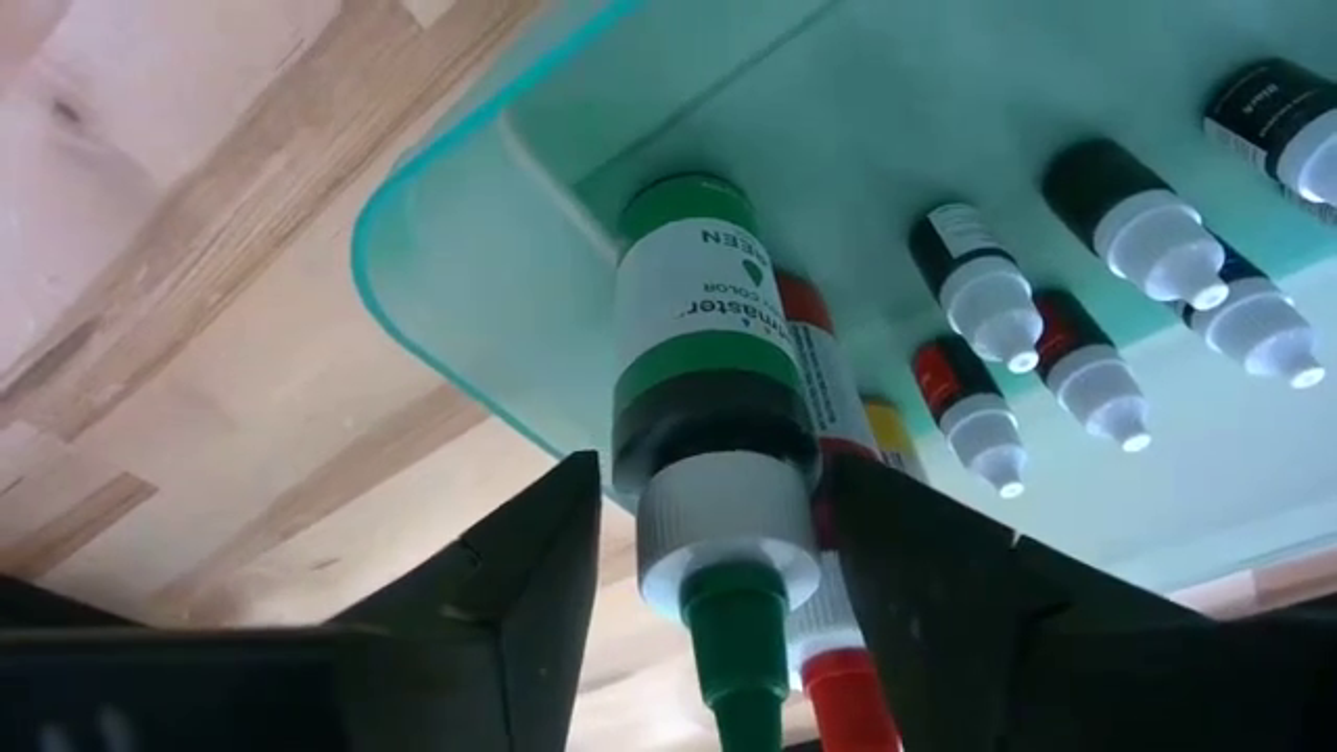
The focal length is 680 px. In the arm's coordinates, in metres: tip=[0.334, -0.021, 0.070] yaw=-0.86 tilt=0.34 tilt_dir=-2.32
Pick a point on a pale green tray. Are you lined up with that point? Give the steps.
Pale green tray: pixel (450, 199)
Going straight down, the gripper lands at: (730, 487)
Error right in the picture ≈ -0.059 m
Error up in the picture ≈ 0.011 m
Picture right, in the arm's axes = (cos(yaw), sin(yaw)) = (cos(-0.86), sin(-0.86)) = (0.652, -0.758)
Picture up, in the arm's axes = (-sin(yaw), cos(yaw)) = (0.758, 0.652)
Move = error right × picture right + error up × picture up = -0.059 × (0.652, -0.758) + 0.011 × (0.758, 0.652) = (-0.030, 0.052) m
Goal = tip + move = (0.334, -0.021) + (-0.030, 0.052) = (0.304, 0.031) m
Distance to move = √((-0.030)² + 0.052²) = 0.060 m
Lined up (within 0.02 m)? 0.060 ≥ 0.02, so no
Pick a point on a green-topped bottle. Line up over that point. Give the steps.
Green-topped bottle: pixel (700, 387)
Going straight down, the gripper lands at: (730, 487)
Error right in the picture ≈ -0.005 m
Error up in the picture ≈ 0.016 m
Picture right, in the arm's axes = (cos(yaw), sin(yaw)) = (cos(-0.86), sin(-0.86)) = (0.652, -0.758)
Picture up, in the arm's axes = (-sin(yaw), cos(yaw)) = (0.758, 0.652)
Move = error right × picture right + error up × picture up = -0.005 × (0.652, -0.758) + 0.016 × (0.758, 0.652) = (0.009, 0.014) m
Goal = tip + move = (0.334, -0.021) + (0.009, 0.014) = (0.343, -0.007) m
Distance to move = √(0.009² + 0.014²) = 0.017 m
Already lined up (within 0.02 m)? 0.017 < 0.02, so yes
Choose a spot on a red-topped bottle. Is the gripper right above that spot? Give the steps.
Red-topped bottle: pixel (836, 648)
Going straight down, the gripper lands at: (730, 487)
Error right in the picture ≈ 0.018 m
Error up in the picture ≈ -0.025 m
Picture right, in the arm's axes = (cos(yaw), sin(yaw)) = (cos(-0.86), sin(-0.86)) = (0.652, -0.758)
Picture up, in the arm's axes = (-sin(yaw), cos(yaw)) = (0.758, 0.652)
Move = error right × picture right + error up × picture up = 0.018 × (0.652, -0.758) + (-0.025) × (0.758, 0.652) = (-0.007, -0.030) m
Goal = tip + move = (0.334, -0.021) + (-0.007, -0.030) = (0.327, -0.051) m
Distance to move = √((-0.007)² + (-0.030)²) = 0.031 m
Lined up (within 0.02 m)? 0.031 ≥ 0.02, so no
